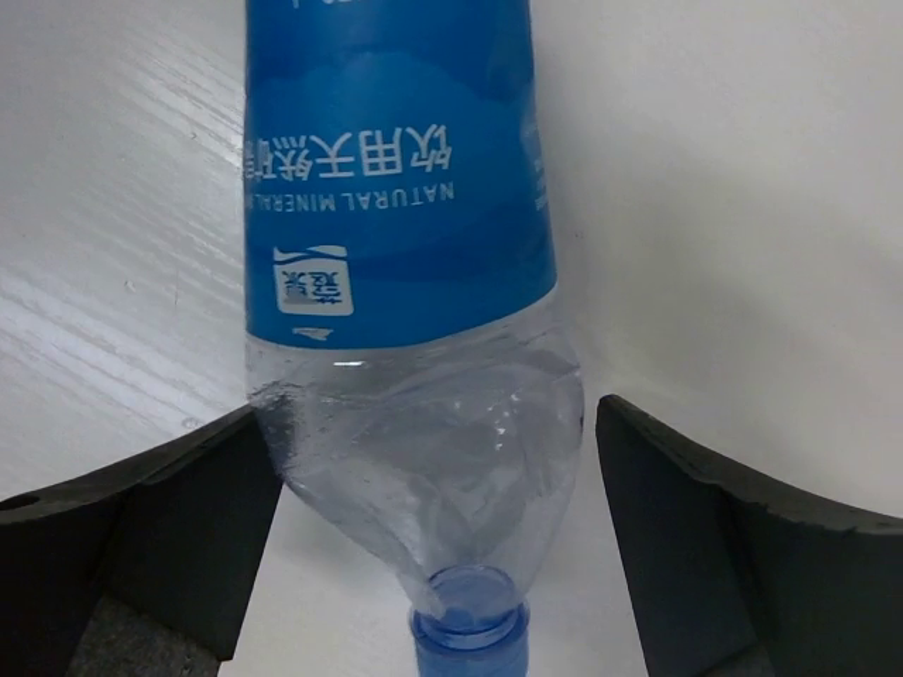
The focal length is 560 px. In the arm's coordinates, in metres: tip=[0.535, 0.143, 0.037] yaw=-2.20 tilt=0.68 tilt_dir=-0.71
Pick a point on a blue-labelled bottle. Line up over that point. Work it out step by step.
Blue-labelled bottle: at (415, 387)
Spot straight below the gripper: (442, 405)
Error right in the image ≈ -0.006 m
Error up in the image ≈ 0.014 m
Image right, in the arm's axes = (cos(yaw), sin(yaw)) = (cos(-2.20), sin(-2.20)) = (-0.589, -0.808)
Image up, in the arm's axes = (-sin(yaw), cos(yaw)) = (0.808, -0.589)
Move = error right · image right + error up · image up = -0.006 · (-0.589, -0.808) + 0.014 · (0.808, -0.589) = (0.015, -0.003) m
New position = tip + move = (0.535, 0.143) + (0.015, -0.003) = (0.550, 0.140) m
Distance to move = √(0.015² + (-0.003)²) = 0.015 m
Lined up already (within 0.02 m)? 0.015 < 0.02, so yes
